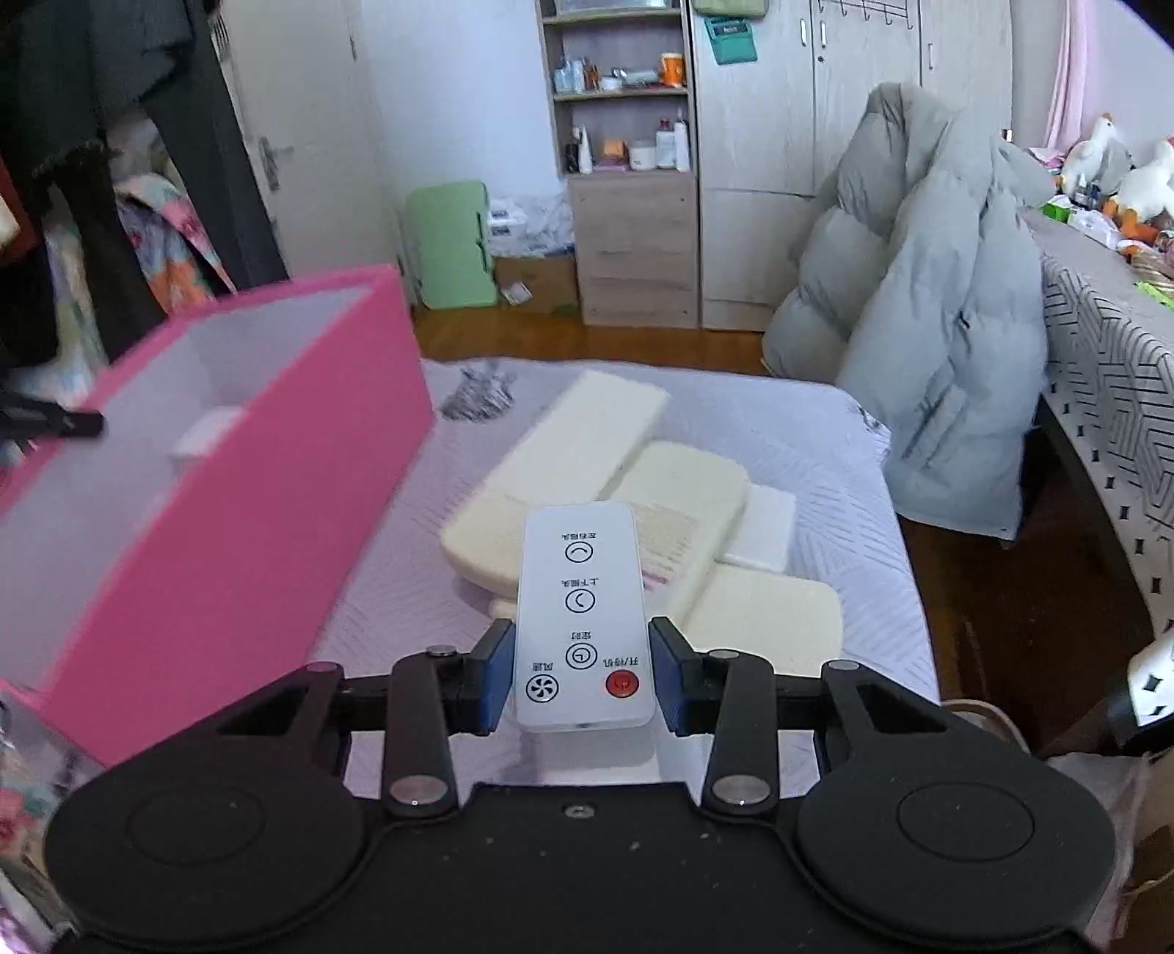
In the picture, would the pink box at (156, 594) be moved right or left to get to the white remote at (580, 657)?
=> right
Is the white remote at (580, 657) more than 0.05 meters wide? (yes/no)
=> No.
